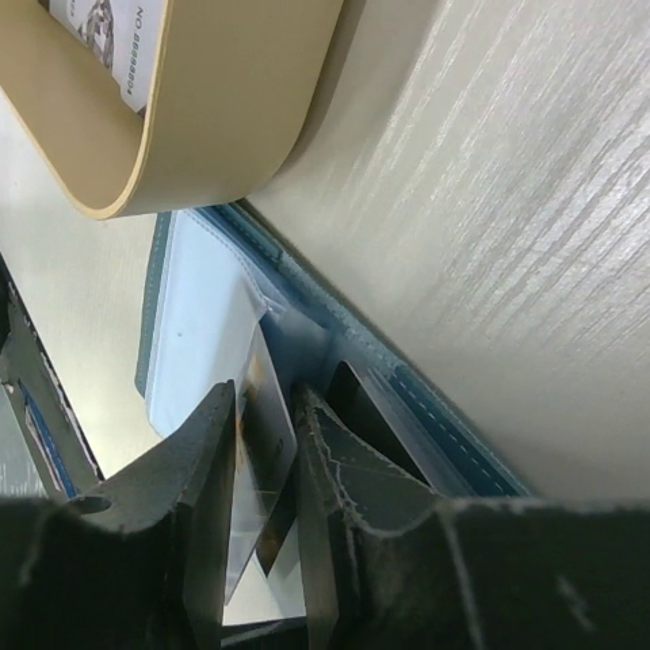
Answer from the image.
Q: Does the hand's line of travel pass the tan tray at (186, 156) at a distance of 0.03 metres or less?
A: no
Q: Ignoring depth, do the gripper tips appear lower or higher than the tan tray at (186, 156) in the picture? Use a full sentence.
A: The gripper tips are lower in the picture.
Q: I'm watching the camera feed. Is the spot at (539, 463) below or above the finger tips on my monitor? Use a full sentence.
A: In the picture, the spot at (539, 463) is below the finger tips.
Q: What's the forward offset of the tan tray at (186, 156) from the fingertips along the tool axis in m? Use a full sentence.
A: In the pointing direction, the distance still to close between the jaws and the tan tray at (186, 156) is 0.017 metres.
